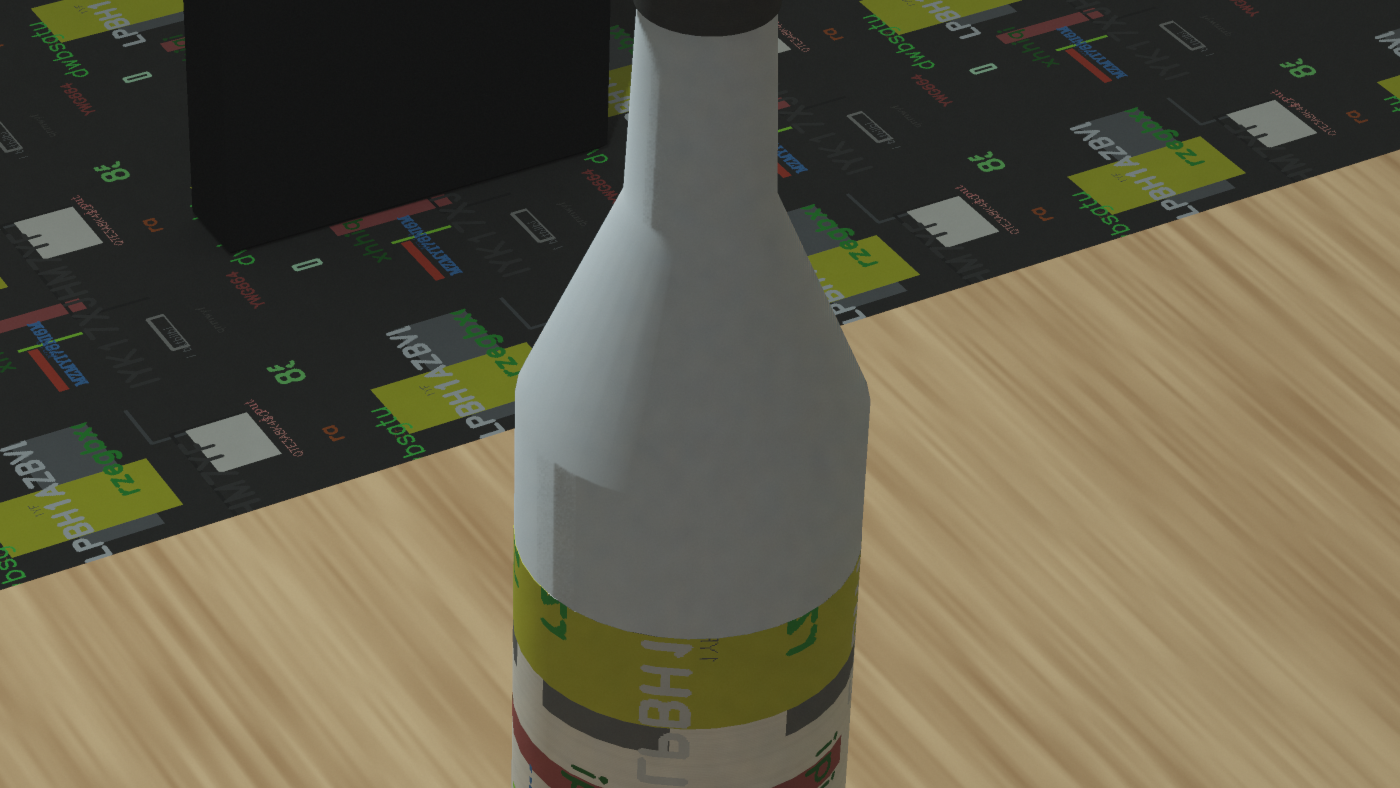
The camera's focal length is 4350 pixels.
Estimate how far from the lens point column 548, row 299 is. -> 2.45 metres
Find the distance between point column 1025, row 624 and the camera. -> 1.17 metres
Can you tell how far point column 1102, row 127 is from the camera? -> 2.62 metres
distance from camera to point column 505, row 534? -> 1.19 metres
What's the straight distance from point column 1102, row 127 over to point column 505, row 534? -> 1.47 metres
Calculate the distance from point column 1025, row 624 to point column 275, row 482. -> 1.18 metres
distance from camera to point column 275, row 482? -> 2.30 metres
